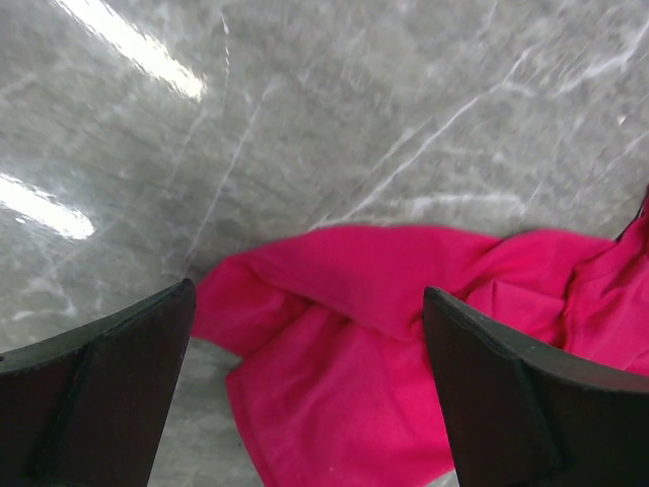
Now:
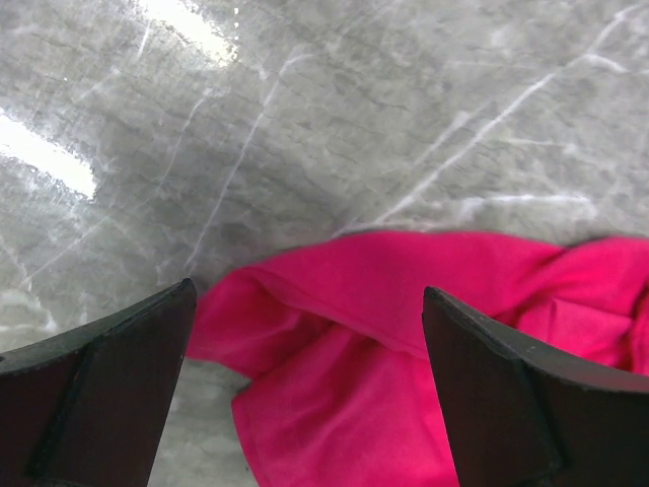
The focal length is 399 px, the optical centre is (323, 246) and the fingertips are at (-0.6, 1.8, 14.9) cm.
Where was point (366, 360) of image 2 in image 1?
[341, 336]
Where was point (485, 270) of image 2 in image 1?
[436, 257]
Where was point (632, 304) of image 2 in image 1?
[564, 288]
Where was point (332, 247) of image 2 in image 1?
[308, 238]
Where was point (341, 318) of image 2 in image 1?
[319, 298]
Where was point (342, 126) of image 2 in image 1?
[312, 139]
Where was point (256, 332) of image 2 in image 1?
[246, 312]
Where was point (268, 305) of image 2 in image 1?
[257, 287]
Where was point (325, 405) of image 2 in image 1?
[307, 377]
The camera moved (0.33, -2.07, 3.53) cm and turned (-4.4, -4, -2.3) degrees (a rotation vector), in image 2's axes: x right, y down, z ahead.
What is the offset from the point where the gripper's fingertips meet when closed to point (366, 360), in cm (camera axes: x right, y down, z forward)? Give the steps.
Same point in image 1: (341, 336)
Lens distortion: small
Corrected for the turn = (341, 336) rotated by (4.4, 4, 2.3) degrees = (366, 306)
Disparity in y = 306 - 360 = -54 px
Pixels from centre = 306 - 246 = 60 px
Depth = (focal length * move down - pixels from centre * move ahead) / disparity = (399 * (-2.07) - 60 * 3.53) / (-54) = (-825.93 - 211.8) / (-54) = -1037.73 / (-54) = 19.2 cm
Right of the camera = (x - centre x) * depth / focal length = (366 - 323) * 19.2 / 399 = 2.1 cm
Down from the camera = (y - centre y) * depth / focal length = (360 - 246) * 19.2 / 399 = 5.5 cm
From the fingertips = (right, down, depth) - fingertips = (2.1, 5.5, 19.2) - (-0.6, 1.8, 14.9) = (2.7, 3.7, 4.3) cm
If I closed now, would that point be between the fingertips? no
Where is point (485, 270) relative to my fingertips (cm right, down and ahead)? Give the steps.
Same point in image 1: (436, 257)
Lens distortion: small
Corrected for the turn = (436, 257) rotated by (4.4, 4, 2.3) degrees = (467, 231)
Disparity in y = 231 - 270 = -39 px
Pixels from centre = 231 - 246 = -15 px
Depth = (focal length * move down - pixels from centre * move ahead) / disparity = (399 * (-2.07) - (-15) * 3.53) / (-39) = (-825.93 - (-52.95)) / (-39) = -772.98 / (-39) = 19.8 cm
Right of the camera = (x - centre x) * depth / focal length = (485 - 323) * 19.8 / 399 = 8.0 cm
Down from the camera = (y - centre y) * depth / focal length = (270 - 246) * 19.8 / 399 = 1.2 cm
From the fingertips = (right, down, depth) - fingertips = (8.0, 1.2, 19.8) - (-0.6, 1.8, 14.9) = (8.6, -0.6, 4.9) cm
If I closed now, would that point be between the fingertips? no
